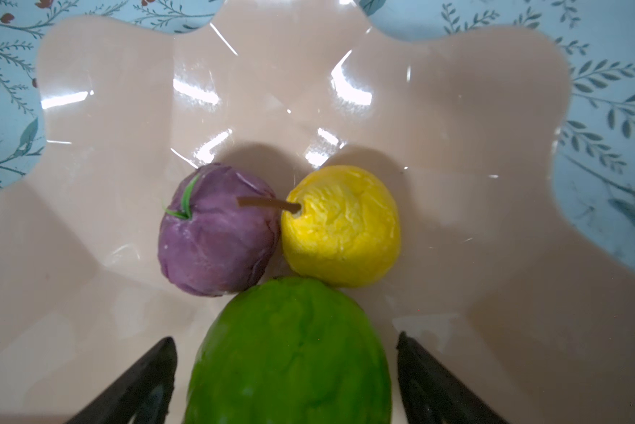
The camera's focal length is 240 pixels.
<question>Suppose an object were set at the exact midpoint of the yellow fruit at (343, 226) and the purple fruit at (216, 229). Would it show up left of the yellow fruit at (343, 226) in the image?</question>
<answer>Yes</answer>
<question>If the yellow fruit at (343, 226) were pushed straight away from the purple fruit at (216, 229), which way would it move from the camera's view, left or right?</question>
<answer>Right</answer>
